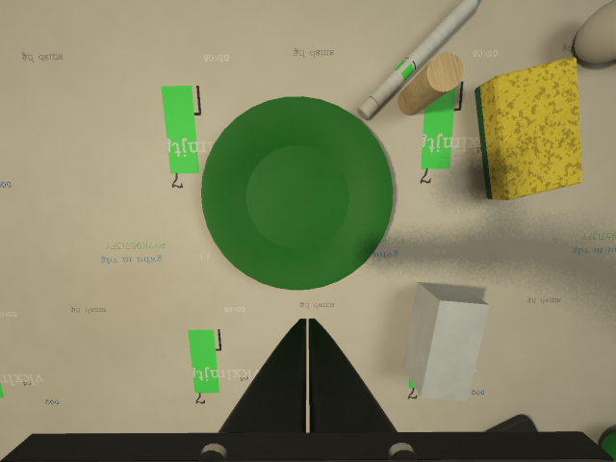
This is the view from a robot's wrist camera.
**The cylinder at (x=431, y=83) is less than 10 cm from camera, true?**
No.

**The marker at (x=417, y=57) — depth? Answer in centimetres.**
Roughly 21.0 cm.

**How far does point (x=261, y=39) lie from the point of view of this shot? Answer in centimetres.**
Roughly 21.9 cm.

**Is the distance from the camera to point (x=444, y=406) greater than the distance to the sponge at (x=530, y=130)?**
Yes.

**I want to know how far the plate at (x=296, y=192) is from the camera. Answer in centimetres.**
Roughly 23.8 cm.

**Is it point (x=593, y=382) or point (x=475, y=121) that's farther from the camera?**
Point (x=593, y=382).

**Am I right that the block at (x=444, y=341) is closer to the camera than point (x=499, y=266), or not?**
Yes.

**Using depth, how far is the sponge at (x=530, y=130) from the plate at (x=296, y=192)? Answer in centimetres.**
Roughly 21.3 cm.

